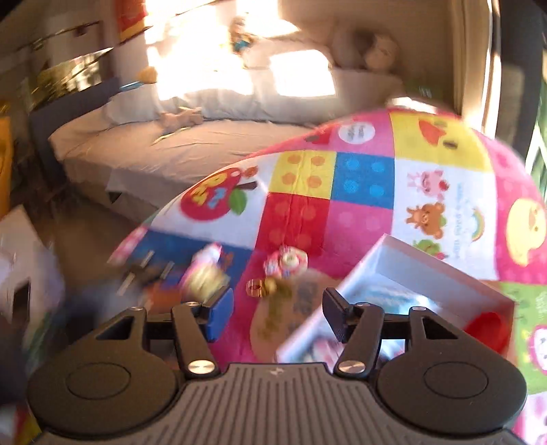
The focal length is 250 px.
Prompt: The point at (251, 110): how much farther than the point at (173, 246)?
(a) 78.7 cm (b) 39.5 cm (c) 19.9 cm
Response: (a)

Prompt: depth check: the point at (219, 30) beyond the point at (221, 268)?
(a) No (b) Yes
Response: (b)

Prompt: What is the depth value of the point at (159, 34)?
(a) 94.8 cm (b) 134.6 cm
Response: (b)

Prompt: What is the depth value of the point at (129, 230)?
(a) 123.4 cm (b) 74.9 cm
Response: (a)

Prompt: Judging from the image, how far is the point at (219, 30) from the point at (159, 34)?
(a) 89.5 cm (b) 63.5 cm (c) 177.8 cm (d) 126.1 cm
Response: (b)

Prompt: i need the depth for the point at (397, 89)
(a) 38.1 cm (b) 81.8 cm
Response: (b)

